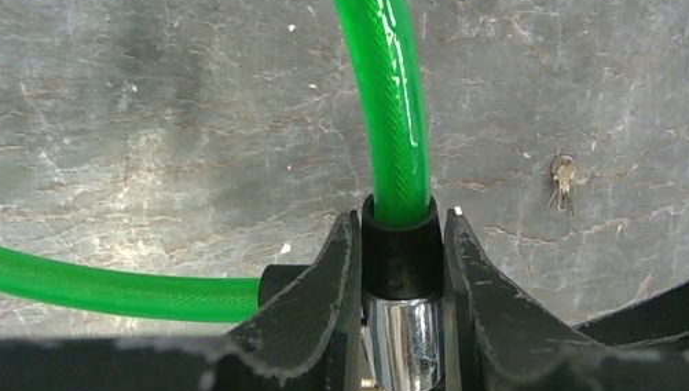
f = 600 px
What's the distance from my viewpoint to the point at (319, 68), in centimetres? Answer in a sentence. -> The camera is 25.1 centimetres from the point at (319, 68).
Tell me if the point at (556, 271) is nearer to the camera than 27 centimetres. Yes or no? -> No.
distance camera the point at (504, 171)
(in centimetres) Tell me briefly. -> Estimated at 32.5 centimetres.
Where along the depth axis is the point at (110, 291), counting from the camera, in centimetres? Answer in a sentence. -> It's roughly 16.6 centimetres from the lens.
